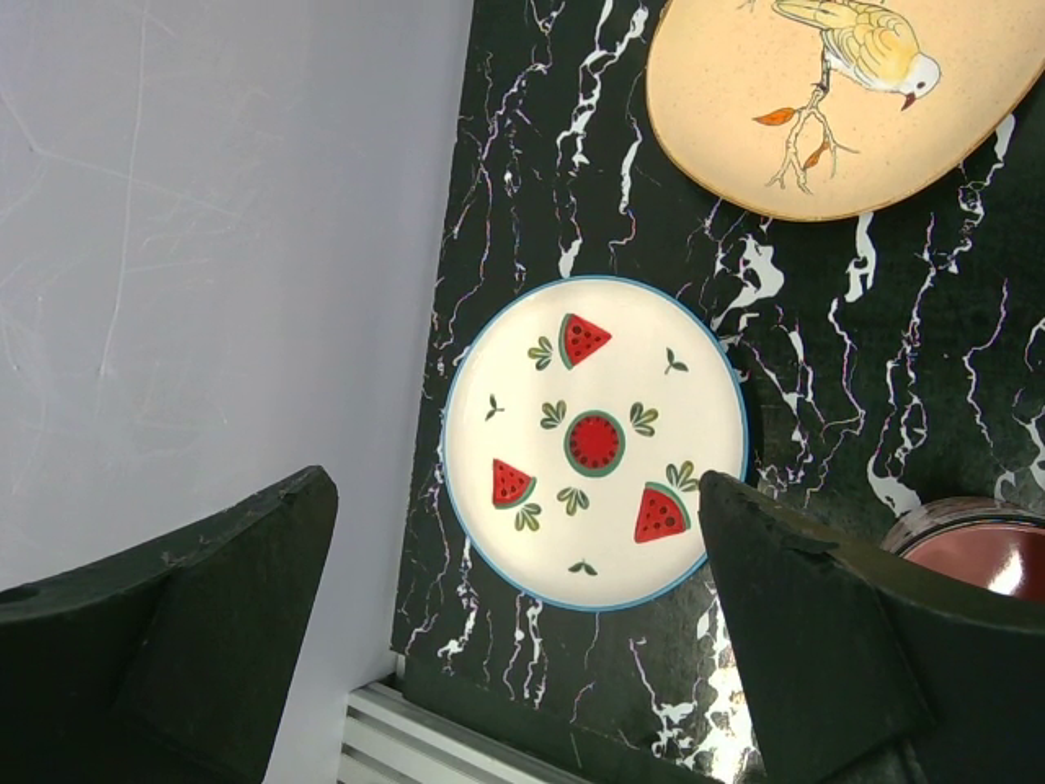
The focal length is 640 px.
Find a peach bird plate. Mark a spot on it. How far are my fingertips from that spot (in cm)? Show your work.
Where the fingertips would meet: pixel (516, 480), depth ~ 14.9 cm
Peach bird plate: pixel (807, 110), depth ~ 35.1 cm
Forward = object depth - fingertip depth = 35.1 - 14.9 = 20.2 cm
Right of the fingertips ~ 15.9 cm
Down from the fingertips ~ -17.9 cm
Total distance = sqrt(forward**2 + right**2 + down**2) = sqrt(20.2**2 + 15.9**2 + (-17.9)**2) = 31.3 cm
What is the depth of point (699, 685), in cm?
36.5
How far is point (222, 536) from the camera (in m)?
0.098
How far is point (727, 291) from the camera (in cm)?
37.5
